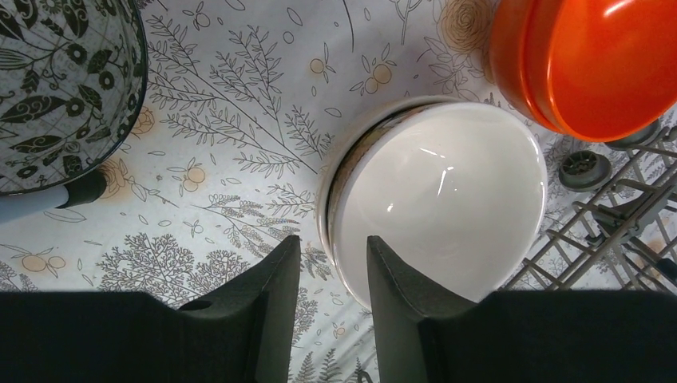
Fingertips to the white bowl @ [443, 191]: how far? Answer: Distance is 10.0cm.
